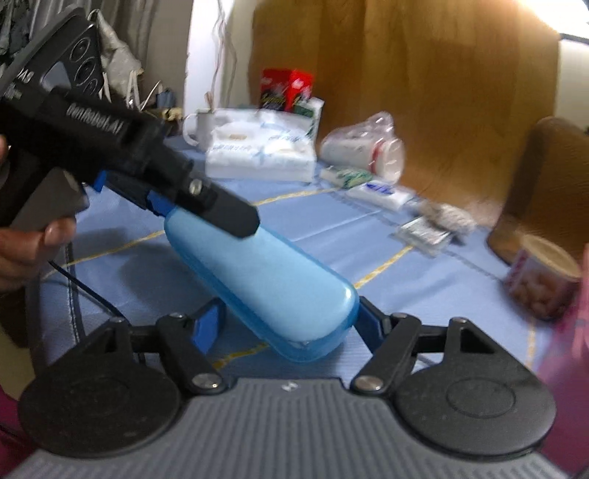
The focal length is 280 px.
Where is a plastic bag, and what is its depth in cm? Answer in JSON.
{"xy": [369, 145], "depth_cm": 45.1}
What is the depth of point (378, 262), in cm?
23.5
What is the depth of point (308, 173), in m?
0.39
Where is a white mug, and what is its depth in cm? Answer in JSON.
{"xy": [203, 122], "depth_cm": 48.2}
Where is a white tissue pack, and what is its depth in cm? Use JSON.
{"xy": [254, 143], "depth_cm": 37.3}
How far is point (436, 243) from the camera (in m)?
0.27
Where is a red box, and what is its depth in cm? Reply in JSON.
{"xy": [283, 88], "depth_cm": 50.2}
